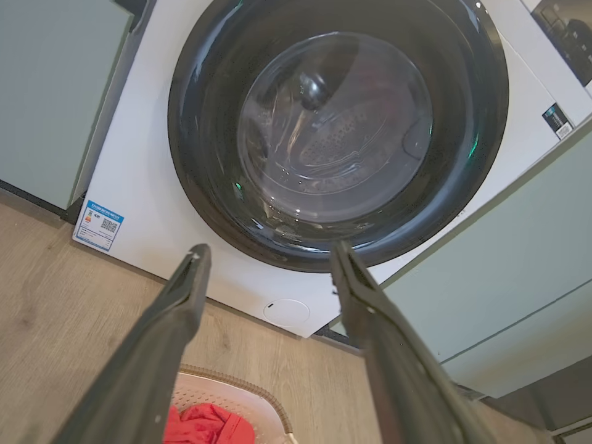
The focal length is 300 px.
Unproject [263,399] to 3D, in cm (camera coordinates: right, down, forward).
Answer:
(-5.2, 28.4, 48.6)

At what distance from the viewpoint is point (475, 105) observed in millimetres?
426

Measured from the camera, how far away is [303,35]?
37.2cm

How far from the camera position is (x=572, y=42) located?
401mm

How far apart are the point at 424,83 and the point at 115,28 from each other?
420mm

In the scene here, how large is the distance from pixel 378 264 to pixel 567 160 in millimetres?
369

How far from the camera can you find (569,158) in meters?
0.52

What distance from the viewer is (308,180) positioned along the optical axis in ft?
1.74

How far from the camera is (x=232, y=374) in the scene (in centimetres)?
64.1

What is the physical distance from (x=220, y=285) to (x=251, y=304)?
0.314 feet

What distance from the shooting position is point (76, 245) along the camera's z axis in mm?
604

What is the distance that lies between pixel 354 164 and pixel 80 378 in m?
0.57

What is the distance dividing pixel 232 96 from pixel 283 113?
0.271 feet

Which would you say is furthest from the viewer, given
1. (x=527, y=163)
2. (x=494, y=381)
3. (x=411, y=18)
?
(x=494, y=381)

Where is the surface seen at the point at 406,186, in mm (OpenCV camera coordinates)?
(184, -60, 516)

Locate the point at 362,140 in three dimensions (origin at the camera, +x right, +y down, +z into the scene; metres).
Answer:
(0.106, -0.131, 0.487)

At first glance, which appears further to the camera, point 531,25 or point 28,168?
point 28,168

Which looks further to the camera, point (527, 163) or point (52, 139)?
point (527, 163)

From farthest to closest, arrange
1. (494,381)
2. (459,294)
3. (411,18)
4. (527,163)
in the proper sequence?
(494,381), (459,294), (527,163), (411,18)

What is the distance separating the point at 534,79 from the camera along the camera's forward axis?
42.8cm

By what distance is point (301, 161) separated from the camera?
1.666 ft

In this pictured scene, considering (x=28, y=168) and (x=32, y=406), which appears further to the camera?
(x=28, y=168)

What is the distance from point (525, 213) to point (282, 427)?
58.6cm
